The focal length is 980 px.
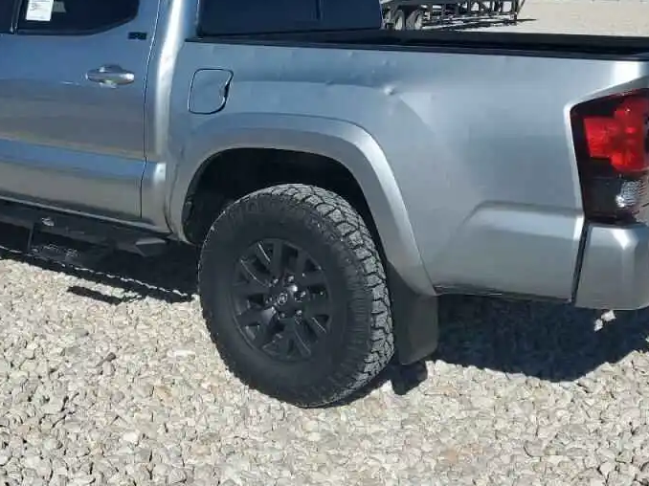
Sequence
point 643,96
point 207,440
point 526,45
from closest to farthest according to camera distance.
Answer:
1. point 643,96
2. point 207,440
3. point 526,45

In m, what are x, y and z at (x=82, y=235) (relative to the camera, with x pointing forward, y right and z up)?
(4.50, -1.12, 0.03)

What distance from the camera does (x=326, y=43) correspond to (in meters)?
3.82

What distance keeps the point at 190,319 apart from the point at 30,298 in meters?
0.90

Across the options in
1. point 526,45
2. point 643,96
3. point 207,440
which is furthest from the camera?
point 526,45

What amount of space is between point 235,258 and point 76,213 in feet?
3.45

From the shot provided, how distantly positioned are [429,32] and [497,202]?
1842mm

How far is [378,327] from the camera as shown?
3669 mm

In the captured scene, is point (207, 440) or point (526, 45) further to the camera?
point (526, 45)

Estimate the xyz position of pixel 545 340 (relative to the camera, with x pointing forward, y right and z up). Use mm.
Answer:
(4783, 1041, -454)

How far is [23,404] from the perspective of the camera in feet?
12.9

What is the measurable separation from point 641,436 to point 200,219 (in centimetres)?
198

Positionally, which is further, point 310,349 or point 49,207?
point 49,207

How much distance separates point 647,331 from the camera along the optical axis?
494cm

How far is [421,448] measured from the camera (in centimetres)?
375

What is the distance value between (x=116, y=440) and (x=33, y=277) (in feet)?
6.48

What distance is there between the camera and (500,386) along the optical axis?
14.1ft

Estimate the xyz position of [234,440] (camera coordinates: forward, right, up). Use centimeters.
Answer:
(373, -34, -74)

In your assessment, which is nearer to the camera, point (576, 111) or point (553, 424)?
point (576, 111)

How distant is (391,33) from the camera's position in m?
5.08

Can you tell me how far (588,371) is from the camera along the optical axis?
14.7ft

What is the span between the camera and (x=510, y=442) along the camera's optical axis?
382 centimetres

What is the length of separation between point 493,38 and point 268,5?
1095 mm
